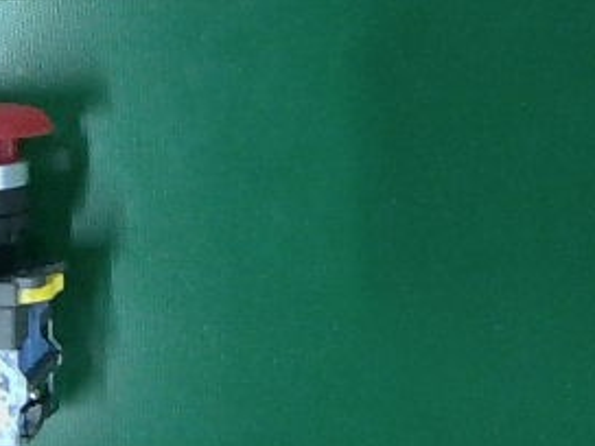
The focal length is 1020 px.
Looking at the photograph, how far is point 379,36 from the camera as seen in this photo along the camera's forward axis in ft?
0.800

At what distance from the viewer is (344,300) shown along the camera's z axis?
0.252m

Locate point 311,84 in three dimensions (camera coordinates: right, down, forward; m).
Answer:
(0.003, -0.034, 0.247)

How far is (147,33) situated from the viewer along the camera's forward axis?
0.246 m

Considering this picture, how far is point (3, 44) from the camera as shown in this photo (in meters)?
0.248

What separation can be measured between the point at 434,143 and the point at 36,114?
0.098 m

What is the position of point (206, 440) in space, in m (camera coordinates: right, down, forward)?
(-0.023, 0.053, 0.255)

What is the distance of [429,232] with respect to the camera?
0.821 ft

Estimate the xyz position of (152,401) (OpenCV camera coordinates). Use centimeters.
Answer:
(-3.6, 4.4, 25.5)

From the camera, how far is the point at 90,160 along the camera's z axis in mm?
252

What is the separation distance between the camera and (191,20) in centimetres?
24.5

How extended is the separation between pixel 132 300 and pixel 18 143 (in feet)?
0.158

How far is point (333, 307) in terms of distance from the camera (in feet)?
0.827

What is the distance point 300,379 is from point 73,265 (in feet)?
0.207

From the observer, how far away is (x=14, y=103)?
24.9 centimetres

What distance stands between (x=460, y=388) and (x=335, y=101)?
0.075 metres

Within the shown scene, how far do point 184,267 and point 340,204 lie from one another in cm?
4.2

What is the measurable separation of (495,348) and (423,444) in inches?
1.14
